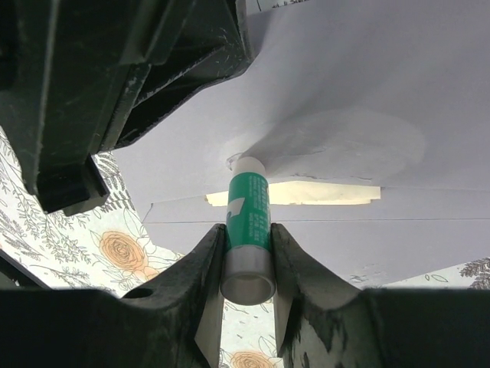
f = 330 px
1. Could you estimate how far the envelope is from the camera?
I'd say 5.5 inches.
2. Can I get the width of the green glue stick?
Just about 0.7 inches.
3. Nearer to camera: the green glue stick, or the letter?
I'd say the green glue stick.
4. how far apart the envelope at (412, 84) and the letter at (320, 193)
My estimate is 2.7 inches.
